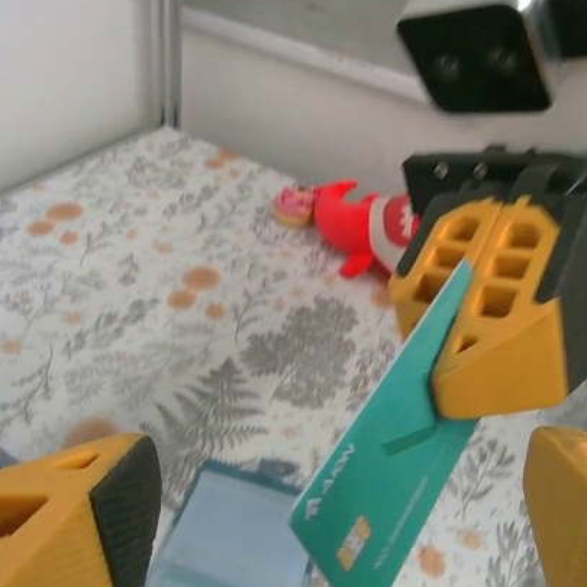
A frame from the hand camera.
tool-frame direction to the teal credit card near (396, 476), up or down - down
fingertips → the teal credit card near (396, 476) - 5.8 cm
